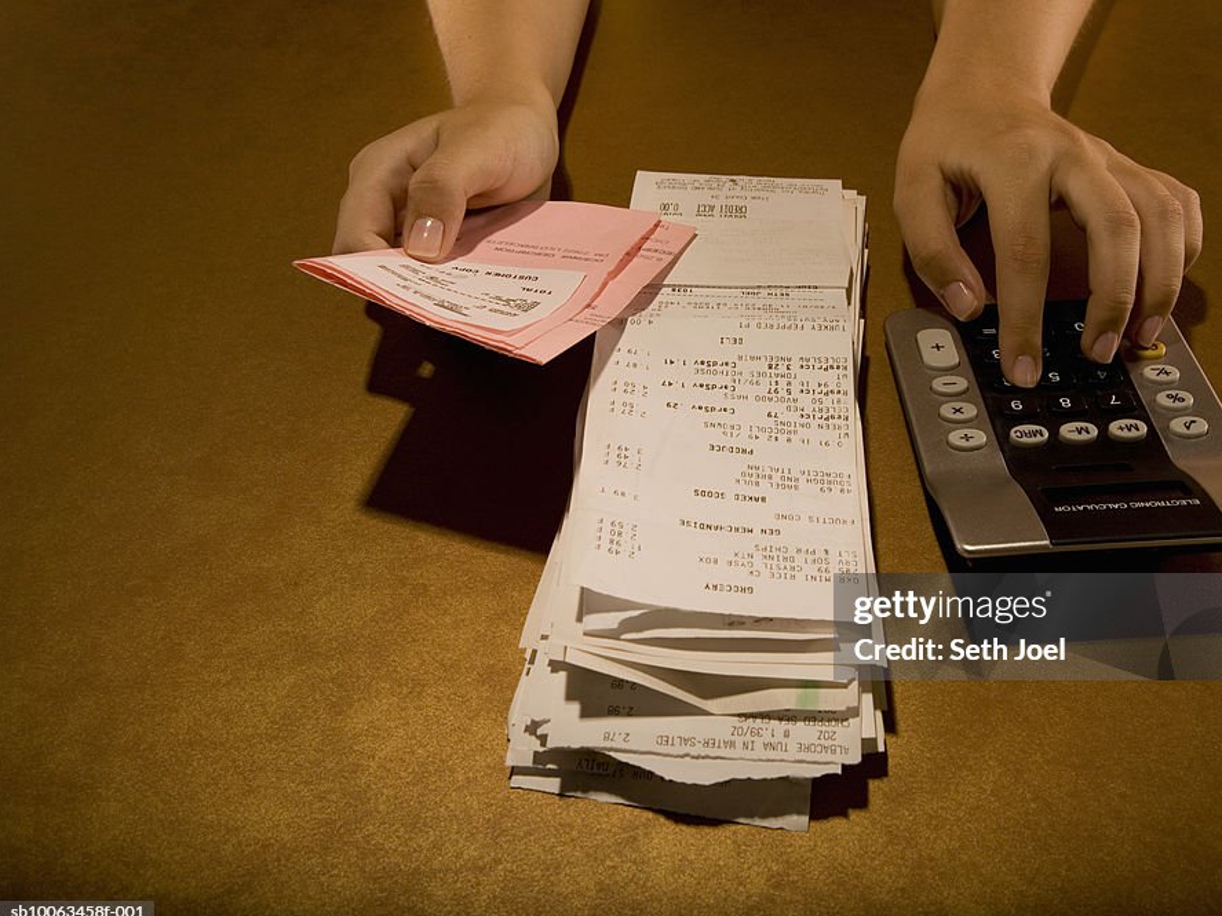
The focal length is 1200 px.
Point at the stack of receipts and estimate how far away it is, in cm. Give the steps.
Pixel: (711, 522)
Endpoints: (667, 810), (768, 183)
Apparent span = sqrt((768 - 667)^2 + (810 - 183)^2) = 635 px
Physical span ≈ 21.1 cm
Depth = focal length * physical span / apparent span = 1200 * 21.1 / 635 = 39.9 cm
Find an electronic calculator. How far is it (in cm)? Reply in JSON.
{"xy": [1082, 445], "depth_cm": 41.8}
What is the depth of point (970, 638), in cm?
40.0
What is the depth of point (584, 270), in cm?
48.1
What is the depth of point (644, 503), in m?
0.41
